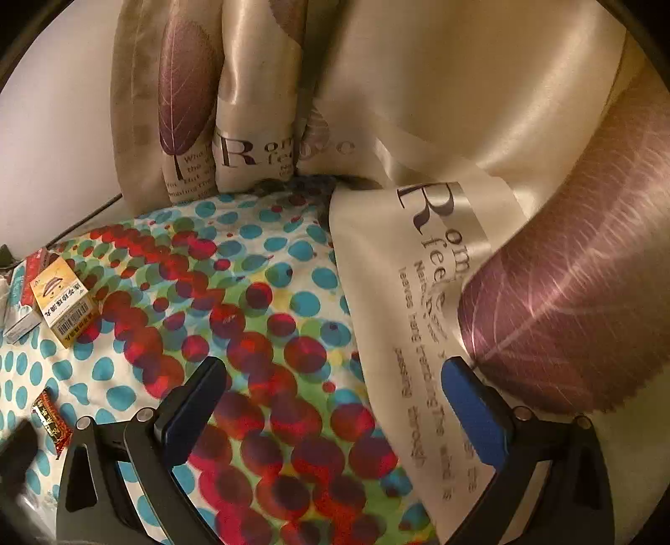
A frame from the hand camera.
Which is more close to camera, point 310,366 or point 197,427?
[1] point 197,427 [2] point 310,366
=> 1
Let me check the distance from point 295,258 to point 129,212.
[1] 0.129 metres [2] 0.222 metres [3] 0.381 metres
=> 2
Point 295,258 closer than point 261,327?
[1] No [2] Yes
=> 1
